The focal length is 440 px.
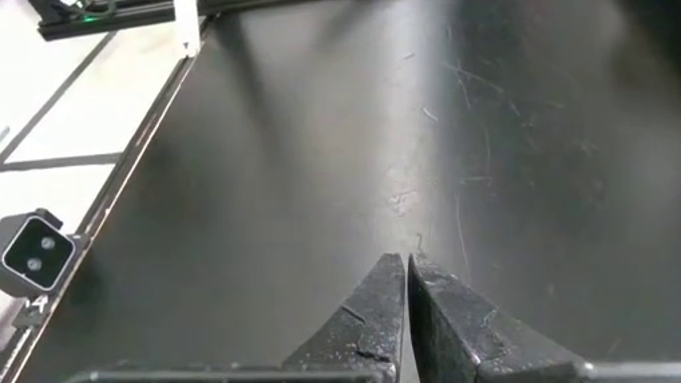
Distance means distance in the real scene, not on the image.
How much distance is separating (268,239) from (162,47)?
0.42 m

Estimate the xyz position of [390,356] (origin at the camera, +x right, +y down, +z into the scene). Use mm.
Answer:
(7, 23, 60)

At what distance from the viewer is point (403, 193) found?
0.32m

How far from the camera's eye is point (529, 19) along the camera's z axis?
1.459ft

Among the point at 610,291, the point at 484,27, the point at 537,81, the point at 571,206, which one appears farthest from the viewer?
the point at 484,27

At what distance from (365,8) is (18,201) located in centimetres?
179.3

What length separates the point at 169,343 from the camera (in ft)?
0.93

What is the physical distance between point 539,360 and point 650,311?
227 mm

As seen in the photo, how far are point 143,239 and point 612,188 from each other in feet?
1.13

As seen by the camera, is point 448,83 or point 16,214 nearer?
point 16,214

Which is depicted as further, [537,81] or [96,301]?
[537,81]

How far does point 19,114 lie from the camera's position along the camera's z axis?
89.14 inches

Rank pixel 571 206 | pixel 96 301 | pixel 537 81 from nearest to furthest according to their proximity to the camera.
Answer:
pixel 571 206, pixel 96 301, pixel 537 81

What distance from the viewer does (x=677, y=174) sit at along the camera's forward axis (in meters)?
0.28

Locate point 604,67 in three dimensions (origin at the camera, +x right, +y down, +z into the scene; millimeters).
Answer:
(231, -109, 369)

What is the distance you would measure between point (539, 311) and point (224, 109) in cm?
34.4

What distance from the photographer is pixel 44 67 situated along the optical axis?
258.4 cm

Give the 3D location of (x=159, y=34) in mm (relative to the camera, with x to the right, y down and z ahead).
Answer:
(-257, -225, 652)

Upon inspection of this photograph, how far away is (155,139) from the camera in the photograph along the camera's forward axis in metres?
0.44

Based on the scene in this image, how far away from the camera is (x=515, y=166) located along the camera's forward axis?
315 millimetres

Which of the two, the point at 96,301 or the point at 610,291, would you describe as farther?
the point at 96,301

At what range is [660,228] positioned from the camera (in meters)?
0.26

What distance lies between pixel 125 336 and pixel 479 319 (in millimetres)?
284
